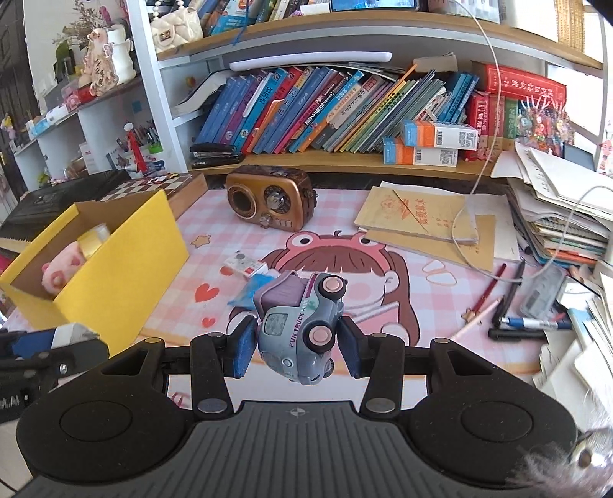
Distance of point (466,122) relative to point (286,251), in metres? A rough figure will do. 0.44 metres
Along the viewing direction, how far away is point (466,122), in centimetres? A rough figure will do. 45 centimetres
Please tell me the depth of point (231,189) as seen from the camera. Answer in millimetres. 437 millimetres
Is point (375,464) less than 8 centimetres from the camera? yep
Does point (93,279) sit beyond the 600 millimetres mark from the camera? nope
